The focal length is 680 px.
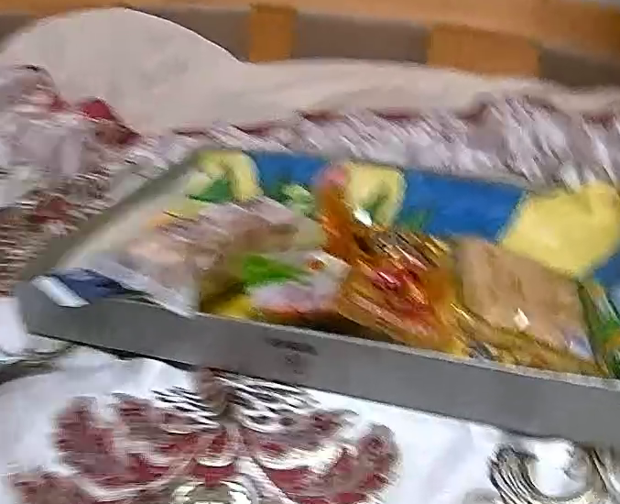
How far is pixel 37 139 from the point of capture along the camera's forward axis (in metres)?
0.581

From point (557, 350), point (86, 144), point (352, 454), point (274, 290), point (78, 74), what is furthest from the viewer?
point (78, 74)

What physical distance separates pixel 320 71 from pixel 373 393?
0.431 metres

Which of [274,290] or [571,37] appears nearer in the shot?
[274,290]

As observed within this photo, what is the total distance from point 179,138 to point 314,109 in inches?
5.06

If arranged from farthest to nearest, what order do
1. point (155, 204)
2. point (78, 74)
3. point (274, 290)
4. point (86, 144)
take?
point (78, 74) → point (86, 144) → point (155, 204) → point (274, 290)

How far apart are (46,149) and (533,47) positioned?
0.496 metres

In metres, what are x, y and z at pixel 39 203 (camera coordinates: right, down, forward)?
(-0.206, -0.043, 0.500)

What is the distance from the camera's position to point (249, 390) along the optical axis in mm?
320

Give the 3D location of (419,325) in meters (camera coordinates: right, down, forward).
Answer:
(0.054, 0.035, 0.331)

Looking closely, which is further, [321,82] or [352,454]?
[321,82]

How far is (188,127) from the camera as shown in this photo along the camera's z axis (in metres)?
0.652

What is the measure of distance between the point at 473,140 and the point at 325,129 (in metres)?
0.131

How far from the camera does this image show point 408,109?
0.629 metres

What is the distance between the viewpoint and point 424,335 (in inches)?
12.71

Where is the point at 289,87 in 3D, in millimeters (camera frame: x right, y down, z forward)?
(-18, -162, 658)

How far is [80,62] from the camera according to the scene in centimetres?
66.2

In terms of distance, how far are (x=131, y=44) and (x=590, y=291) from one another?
1.710 feet

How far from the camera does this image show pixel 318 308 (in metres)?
0.360

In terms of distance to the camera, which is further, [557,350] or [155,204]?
[155,204]

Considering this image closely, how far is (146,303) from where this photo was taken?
1.126ft

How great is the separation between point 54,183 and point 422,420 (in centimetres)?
36.4

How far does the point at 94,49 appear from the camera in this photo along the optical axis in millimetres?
673
